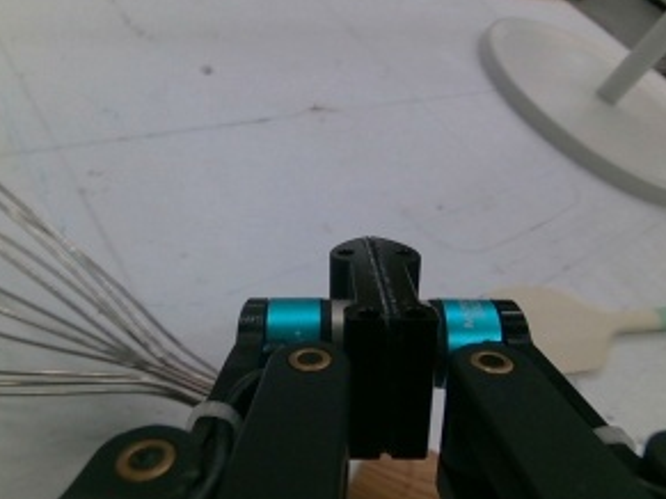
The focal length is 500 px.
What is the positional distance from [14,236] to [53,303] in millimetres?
26

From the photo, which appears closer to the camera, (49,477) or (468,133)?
(49,477)

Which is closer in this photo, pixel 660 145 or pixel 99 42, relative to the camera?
pixel 99 42

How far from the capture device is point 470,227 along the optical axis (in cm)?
23.4

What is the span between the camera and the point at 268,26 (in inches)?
11.07

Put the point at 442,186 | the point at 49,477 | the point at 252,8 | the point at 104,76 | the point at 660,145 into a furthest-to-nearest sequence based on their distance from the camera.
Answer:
the point at 660,145, the point at 252,8, the point at 442,186, the point at 104,76, the point at 49,477

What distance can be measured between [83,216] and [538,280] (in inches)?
7.51

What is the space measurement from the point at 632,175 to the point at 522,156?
0.079m

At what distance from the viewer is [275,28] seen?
11.14 inches

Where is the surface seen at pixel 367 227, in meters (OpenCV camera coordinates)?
(0.014, -0.009, 0.207)

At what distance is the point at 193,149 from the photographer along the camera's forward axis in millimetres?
197

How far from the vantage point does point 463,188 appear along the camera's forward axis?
0.828 feet

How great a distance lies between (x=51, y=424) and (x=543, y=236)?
0.743 ft

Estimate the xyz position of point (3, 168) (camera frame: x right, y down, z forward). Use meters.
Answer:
(-0.107, -0.026, 0.158)

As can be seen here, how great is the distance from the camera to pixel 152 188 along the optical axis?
176mm

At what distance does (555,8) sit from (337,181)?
1.540 ft

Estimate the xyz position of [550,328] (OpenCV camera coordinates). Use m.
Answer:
(0.089, 0.033, 0.205)

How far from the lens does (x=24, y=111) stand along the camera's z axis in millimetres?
176

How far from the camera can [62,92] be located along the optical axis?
18.9 centimetres

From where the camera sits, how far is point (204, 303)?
156mm

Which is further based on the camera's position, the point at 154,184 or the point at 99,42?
the point at 99,42

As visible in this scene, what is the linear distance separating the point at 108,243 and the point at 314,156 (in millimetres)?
100

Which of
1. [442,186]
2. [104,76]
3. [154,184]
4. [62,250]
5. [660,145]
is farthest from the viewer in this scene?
[660,145]
